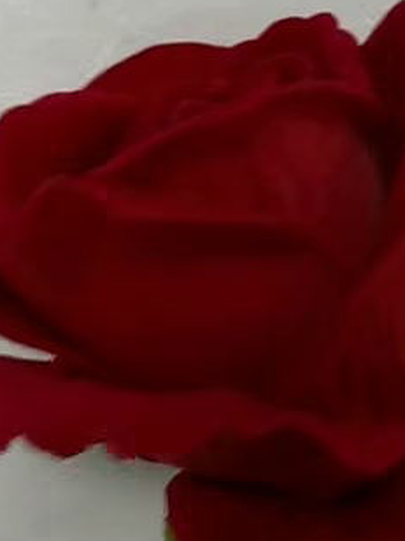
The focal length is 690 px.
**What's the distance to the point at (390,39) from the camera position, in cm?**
8.7 centimeters.

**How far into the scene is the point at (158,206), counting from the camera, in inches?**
2.8 inches.

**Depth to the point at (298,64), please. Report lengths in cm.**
8.9 centimeters.

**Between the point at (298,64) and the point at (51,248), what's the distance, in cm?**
4.0 centimeters.

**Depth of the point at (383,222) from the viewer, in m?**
0.076 meters.

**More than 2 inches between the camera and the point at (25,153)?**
Yes.

